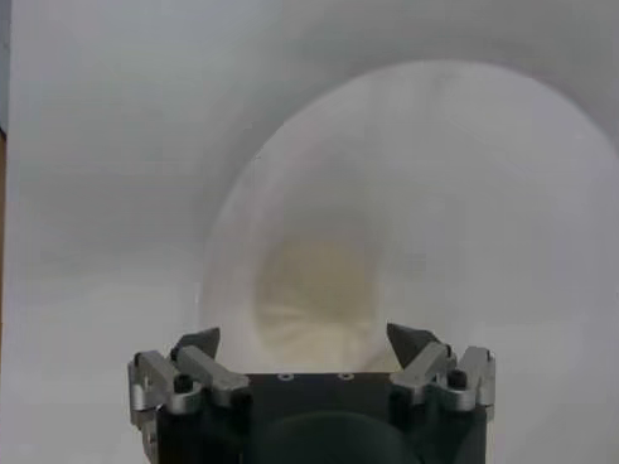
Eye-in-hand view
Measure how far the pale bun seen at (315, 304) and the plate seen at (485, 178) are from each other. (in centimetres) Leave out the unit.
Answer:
14.2
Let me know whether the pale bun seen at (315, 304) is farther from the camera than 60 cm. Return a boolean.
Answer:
false
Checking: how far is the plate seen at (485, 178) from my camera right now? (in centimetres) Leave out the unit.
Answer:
28.5
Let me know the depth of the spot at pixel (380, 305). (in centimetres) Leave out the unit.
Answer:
28.2
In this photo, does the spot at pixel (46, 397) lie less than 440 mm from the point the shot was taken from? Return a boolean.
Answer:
true
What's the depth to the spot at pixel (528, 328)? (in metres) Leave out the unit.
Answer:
0.306
